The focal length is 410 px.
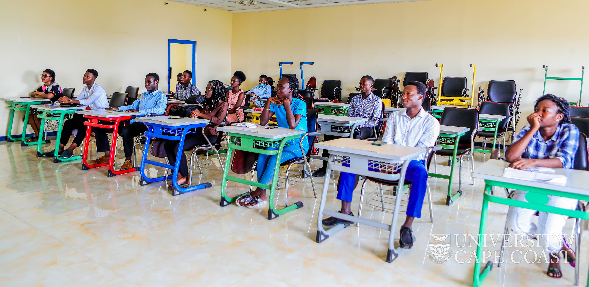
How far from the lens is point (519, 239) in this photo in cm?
296

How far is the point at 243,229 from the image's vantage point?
3.09 metres

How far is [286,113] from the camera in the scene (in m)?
3.62

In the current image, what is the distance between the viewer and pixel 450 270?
2.50m

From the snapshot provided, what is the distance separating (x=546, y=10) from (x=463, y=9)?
1.36m

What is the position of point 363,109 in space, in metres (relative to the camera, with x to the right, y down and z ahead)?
(0.89, -0.44, 5.23)

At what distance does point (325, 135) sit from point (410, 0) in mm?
4577

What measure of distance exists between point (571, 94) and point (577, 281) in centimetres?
577

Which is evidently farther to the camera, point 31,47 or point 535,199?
point 31,47

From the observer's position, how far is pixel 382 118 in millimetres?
5242

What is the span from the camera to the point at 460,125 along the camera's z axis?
442 centimetres

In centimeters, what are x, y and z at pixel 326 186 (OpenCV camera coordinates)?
(22, 30, 282)

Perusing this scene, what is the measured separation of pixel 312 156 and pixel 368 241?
140cm

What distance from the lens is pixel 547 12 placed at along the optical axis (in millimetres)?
6898

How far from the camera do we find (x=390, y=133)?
10.7 feet

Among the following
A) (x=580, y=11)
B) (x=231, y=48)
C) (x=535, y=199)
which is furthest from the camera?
(x=231, y=48)

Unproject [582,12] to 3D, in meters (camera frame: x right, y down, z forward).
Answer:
(4.68, -2.14, 6.63)

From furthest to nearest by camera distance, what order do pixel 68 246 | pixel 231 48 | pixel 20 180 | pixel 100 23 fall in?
pixel 231 48, pixel 100 23, pixel 20 180, pixel 68 246

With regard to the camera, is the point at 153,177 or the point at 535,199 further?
the point at 153,177

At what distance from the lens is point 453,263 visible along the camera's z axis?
260 centimetres

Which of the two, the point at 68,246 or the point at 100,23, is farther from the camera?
the point at 100,23

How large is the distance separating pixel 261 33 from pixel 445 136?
753cm

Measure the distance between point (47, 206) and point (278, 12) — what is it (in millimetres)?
7877
